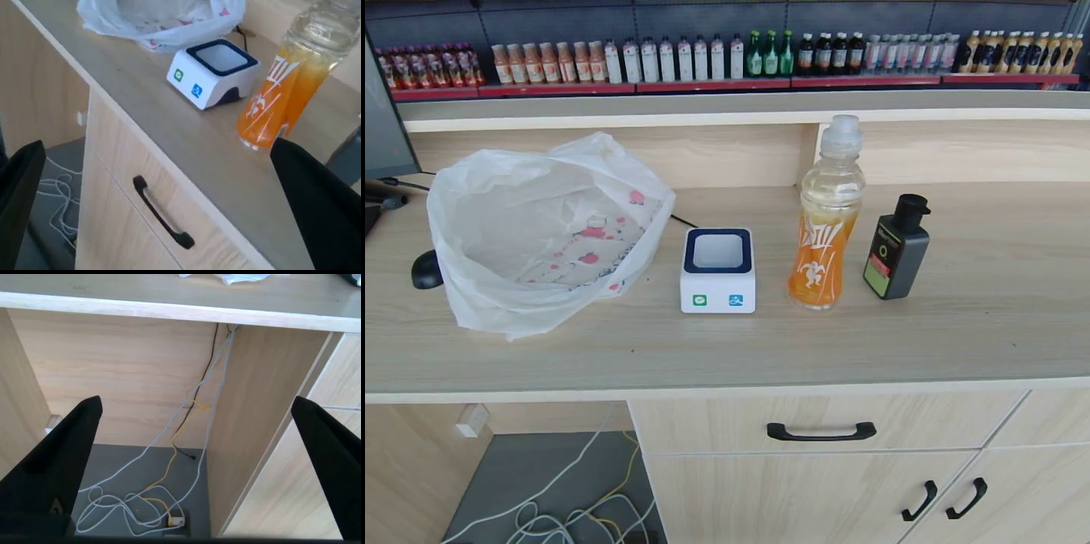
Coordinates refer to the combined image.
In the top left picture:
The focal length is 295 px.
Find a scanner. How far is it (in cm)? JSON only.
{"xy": [213, 72], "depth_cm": 42.1}
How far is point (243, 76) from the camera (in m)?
0.449
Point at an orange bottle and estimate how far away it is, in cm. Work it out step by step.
Location: (283, 85)
Edge pixels: (277, 52), (322, 84)
Size in pixels = √((322 − 277)² + (84 − 52)²) = 55 px
True size ≈ 6.0 cm
Distance = focal length × true size ÷ size in pixels = 295 × 6.0 ÷ 55 = 32.2 cm
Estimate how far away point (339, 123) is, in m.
0.480
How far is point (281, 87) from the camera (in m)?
0.336
